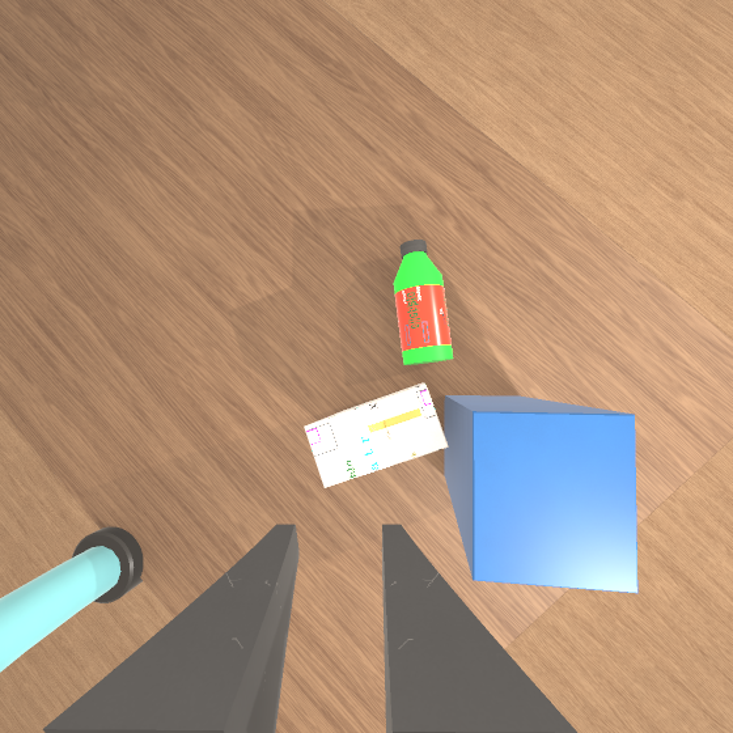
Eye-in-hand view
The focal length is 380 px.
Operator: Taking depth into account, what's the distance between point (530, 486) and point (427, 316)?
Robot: 22.6 cm
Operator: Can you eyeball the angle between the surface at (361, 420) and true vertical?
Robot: 90°
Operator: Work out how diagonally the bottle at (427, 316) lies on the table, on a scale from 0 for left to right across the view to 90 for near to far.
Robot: 83°
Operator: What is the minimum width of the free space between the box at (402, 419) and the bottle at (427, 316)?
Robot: 2.2 cm
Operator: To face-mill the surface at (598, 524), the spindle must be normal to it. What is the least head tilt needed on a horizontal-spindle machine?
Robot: 90°
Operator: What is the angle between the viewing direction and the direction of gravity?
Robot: 8°
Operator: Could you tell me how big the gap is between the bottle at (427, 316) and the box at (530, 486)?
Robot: 4.0 cm
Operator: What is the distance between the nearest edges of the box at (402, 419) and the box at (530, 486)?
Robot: 0.8 cm
